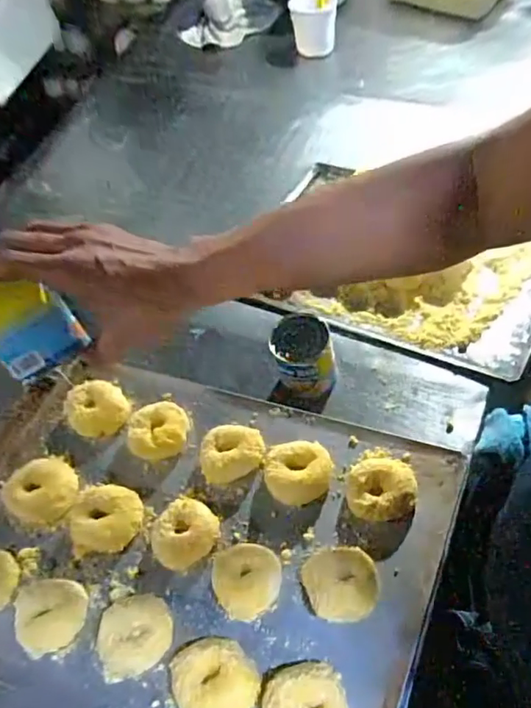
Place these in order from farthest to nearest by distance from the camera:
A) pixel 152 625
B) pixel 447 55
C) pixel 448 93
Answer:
pixel 447 55 > pixel 448 93 > pixel 152 625

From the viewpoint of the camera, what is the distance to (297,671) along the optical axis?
0.342 m

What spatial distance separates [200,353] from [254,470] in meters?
0.261

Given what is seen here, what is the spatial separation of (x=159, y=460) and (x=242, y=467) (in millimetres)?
95

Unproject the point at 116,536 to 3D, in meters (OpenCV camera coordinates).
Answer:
(-0.138, 0.175, 0.463)

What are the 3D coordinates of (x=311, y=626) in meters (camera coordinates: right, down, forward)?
(0.037, 0.231, 0.381)

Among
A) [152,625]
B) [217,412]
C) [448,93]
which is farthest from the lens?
[448,93]

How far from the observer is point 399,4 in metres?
1.283

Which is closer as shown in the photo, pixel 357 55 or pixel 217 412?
pixel 217 412

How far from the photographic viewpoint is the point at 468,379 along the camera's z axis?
0.618 m

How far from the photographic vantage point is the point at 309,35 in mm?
1180

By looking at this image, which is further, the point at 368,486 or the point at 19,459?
the point at 19,459

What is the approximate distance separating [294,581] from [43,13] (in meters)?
1.302

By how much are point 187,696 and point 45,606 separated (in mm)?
158

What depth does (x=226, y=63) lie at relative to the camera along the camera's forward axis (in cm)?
121.6

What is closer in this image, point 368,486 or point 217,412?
point 368,486

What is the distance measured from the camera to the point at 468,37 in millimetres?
1209

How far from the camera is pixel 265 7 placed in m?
1.361

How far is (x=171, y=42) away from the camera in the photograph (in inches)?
50.88

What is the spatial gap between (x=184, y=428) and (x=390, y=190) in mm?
289

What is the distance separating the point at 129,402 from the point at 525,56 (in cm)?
105.9

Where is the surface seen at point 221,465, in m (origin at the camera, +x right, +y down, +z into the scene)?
(-0.041, 0.113, 0.480)

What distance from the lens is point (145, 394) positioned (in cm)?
58.2
